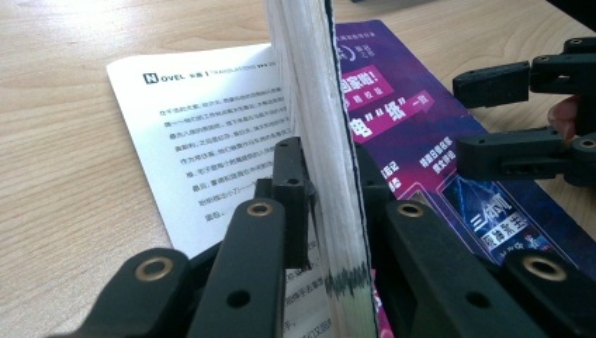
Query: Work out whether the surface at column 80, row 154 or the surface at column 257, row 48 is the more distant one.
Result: the surface at column 257, row 48
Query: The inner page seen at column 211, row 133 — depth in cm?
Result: 14.5 cm
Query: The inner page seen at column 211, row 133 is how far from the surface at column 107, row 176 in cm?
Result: 4.7 cm
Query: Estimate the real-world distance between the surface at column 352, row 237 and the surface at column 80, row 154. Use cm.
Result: 11.7 cm
